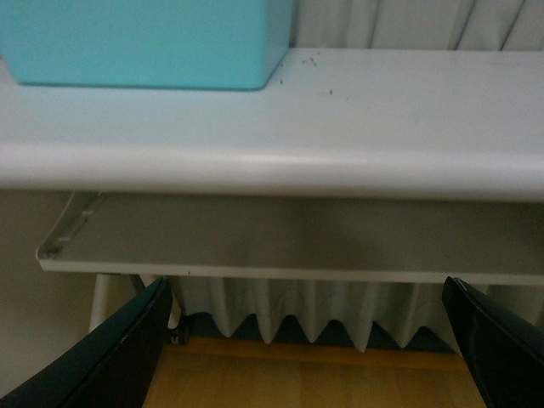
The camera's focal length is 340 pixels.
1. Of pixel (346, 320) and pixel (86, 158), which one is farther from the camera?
Pixel (346, 320)
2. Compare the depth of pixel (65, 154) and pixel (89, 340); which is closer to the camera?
Pixel (89, 340)
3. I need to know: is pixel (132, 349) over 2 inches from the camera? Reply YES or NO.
YES
